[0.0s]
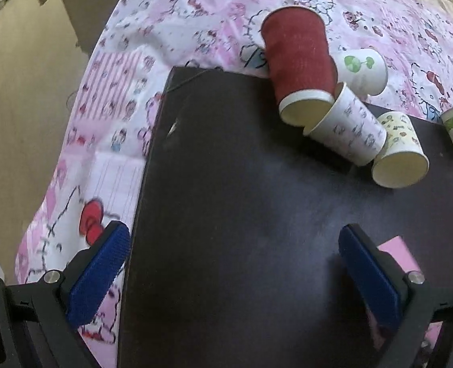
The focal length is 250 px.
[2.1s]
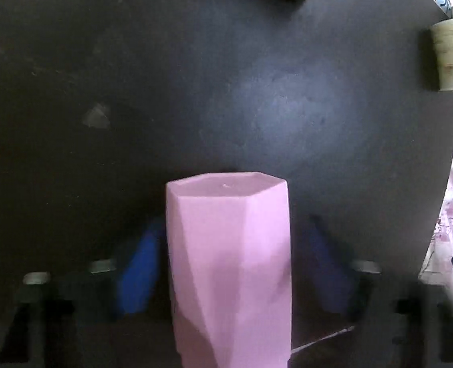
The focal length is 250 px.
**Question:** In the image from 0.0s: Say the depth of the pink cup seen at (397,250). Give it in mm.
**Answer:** Approximately 176 mm.

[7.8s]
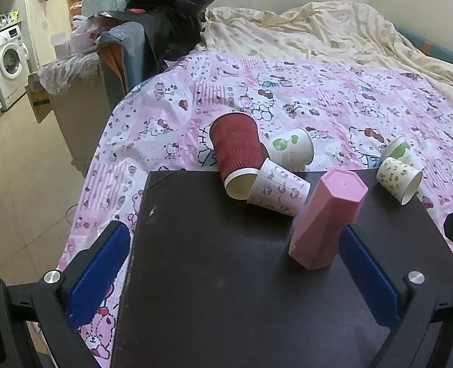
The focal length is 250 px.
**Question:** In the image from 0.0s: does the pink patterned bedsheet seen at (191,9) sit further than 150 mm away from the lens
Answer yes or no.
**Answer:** Yes.

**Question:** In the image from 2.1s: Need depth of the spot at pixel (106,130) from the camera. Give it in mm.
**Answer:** Approximately 111 mm.

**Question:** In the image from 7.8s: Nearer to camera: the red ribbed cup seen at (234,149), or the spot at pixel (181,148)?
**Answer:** The red ribbed cup seen at (234,149).

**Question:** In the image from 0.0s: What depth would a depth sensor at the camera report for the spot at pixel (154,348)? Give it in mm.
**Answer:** Approximately 178 mm.

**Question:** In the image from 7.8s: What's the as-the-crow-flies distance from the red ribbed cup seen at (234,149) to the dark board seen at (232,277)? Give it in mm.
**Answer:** Approximately 181 mm.

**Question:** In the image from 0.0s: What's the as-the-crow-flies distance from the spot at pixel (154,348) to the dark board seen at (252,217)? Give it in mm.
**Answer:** Approximately 155 mm.

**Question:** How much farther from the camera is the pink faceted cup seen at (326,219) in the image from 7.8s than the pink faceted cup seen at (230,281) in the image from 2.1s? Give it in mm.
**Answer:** 150 mm.

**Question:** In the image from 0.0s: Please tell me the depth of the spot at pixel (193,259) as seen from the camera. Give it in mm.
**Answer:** Approximately 209 mm.

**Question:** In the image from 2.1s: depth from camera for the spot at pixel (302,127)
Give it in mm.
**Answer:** Approximately 142 mm.

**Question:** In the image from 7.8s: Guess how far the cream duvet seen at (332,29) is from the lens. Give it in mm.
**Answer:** Approximately 1164 mm.

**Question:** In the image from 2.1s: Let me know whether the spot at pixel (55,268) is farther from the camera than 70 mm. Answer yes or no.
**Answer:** Yes.

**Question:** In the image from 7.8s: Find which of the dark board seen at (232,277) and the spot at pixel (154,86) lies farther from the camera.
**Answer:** The spot at pixel (154,86).

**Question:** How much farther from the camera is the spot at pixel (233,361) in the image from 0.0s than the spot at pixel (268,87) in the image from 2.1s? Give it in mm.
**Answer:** 56 mm.

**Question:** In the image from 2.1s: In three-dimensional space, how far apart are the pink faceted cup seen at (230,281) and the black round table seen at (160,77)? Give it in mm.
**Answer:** Approximately 97 mm.

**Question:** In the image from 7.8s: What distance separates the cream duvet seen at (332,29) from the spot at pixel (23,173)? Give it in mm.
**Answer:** Approximately 2061 mm.

